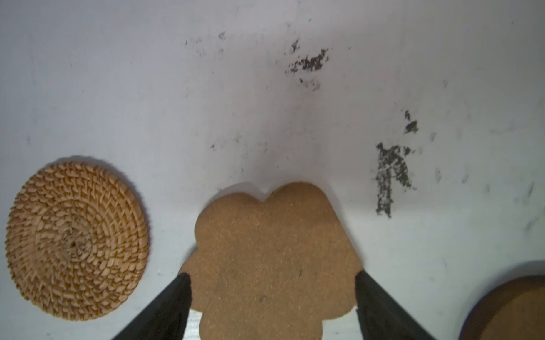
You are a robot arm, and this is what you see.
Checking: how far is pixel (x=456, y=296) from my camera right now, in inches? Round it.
about 5 in
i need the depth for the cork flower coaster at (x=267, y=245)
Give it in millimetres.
about 135 mm
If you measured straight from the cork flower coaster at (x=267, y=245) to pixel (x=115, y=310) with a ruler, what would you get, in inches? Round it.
about 5 in
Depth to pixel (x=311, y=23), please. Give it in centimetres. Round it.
about 14 cm
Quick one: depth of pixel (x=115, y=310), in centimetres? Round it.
about 15 cm
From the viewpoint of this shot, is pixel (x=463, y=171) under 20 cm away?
yes
